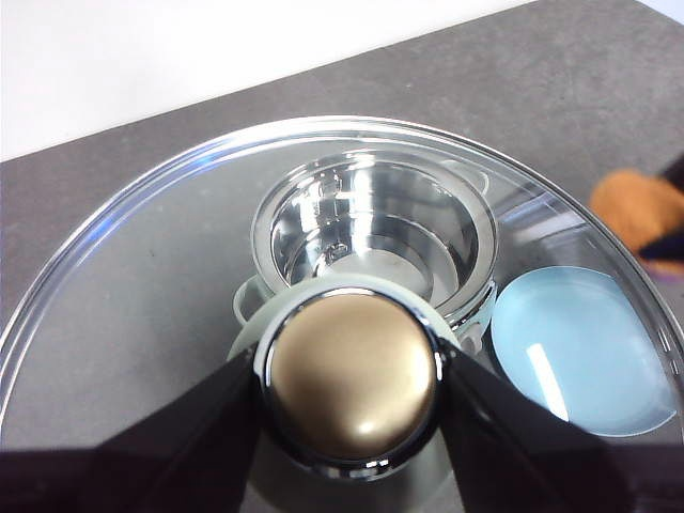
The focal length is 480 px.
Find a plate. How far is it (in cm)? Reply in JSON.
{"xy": [577, 346], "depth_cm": 52.9}
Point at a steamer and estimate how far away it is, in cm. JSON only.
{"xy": [374, 229], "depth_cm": 58.2}
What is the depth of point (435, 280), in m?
0.555
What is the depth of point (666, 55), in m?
0.894
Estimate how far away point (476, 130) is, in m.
0.774
